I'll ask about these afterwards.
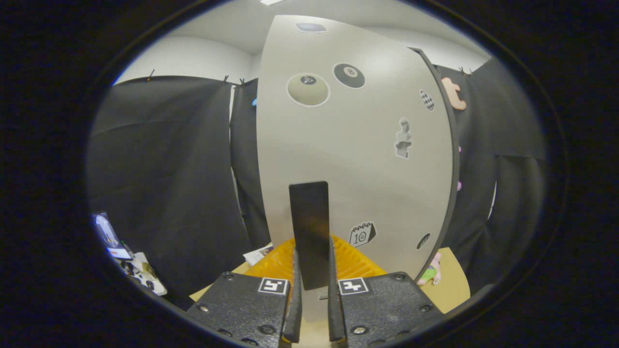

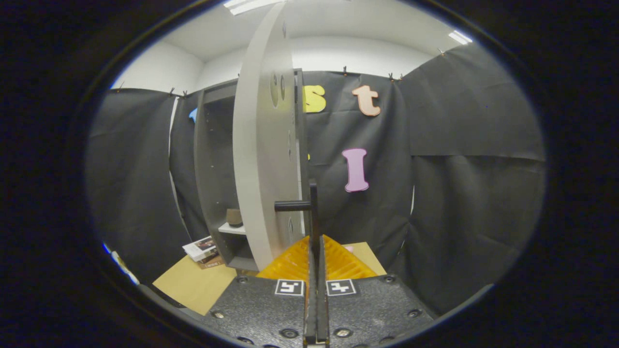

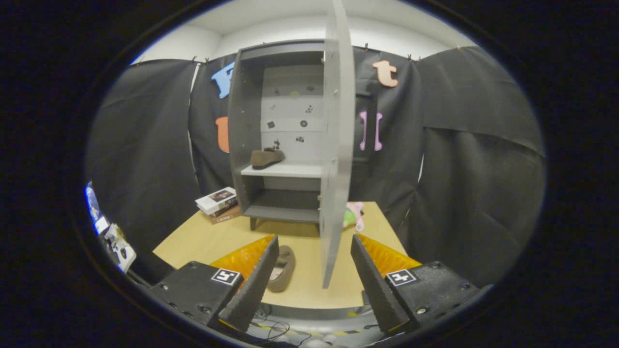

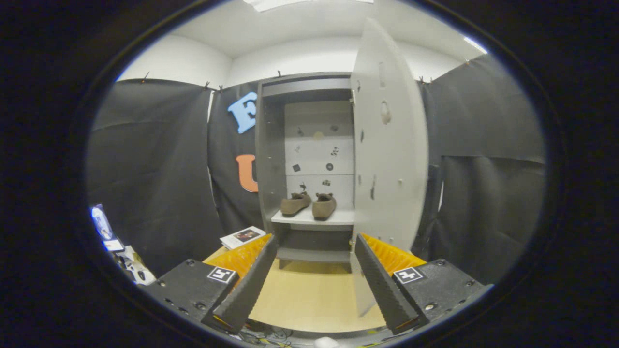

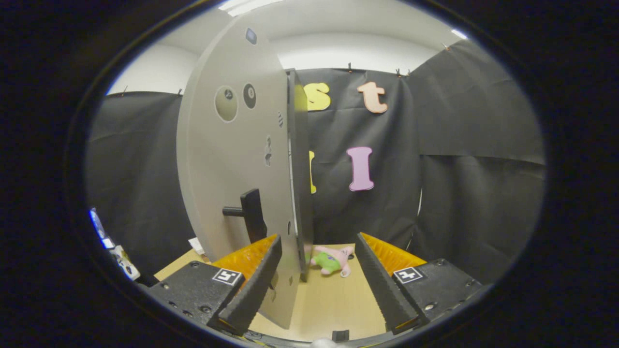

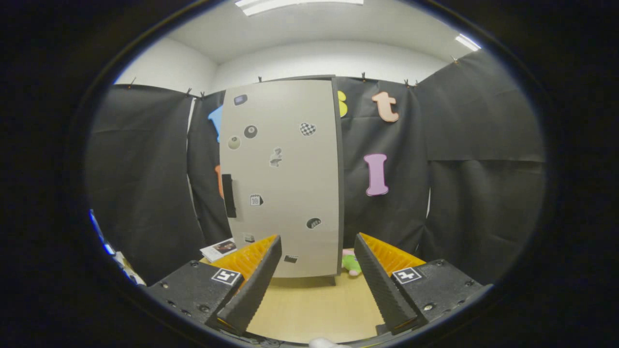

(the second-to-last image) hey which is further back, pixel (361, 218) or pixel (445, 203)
pixel (361, 218)
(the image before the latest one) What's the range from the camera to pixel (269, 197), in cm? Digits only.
30.1
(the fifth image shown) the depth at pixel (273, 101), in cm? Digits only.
31.1
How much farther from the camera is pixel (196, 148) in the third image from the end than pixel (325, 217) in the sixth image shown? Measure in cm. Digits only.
43.2
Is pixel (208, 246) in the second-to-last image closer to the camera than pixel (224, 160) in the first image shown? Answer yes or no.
yes
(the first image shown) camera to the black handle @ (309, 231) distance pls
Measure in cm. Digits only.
11.6
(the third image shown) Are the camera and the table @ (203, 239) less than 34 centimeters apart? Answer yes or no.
no
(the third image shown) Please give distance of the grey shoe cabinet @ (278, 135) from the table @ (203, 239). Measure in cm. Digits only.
73.4
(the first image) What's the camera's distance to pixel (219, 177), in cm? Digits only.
87.0
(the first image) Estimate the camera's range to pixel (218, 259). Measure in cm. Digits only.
78.0
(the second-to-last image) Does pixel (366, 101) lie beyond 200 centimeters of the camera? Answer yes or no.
no
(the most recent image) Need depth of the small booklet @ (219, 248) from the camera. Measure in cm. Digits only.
65.9
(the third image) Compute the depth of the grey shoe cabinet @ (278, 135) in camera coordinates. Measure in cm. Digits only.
78.5
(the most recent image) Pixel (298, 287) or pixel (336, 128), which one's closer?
pixel (336, 128)
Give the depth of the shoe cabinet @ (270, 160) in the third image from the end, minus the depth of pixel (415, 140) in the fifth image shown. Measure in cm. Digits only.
-19.3
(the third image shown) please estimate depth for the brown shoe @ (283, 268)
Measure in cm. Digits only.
43.5
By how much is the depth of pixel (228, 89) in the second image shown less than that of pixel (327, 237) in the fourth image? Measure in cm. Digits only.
37.7
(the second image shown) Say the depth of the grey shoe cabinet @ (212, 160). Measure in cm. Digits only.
54.1
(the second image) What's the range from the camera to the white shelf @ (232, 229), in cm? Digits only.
51.9
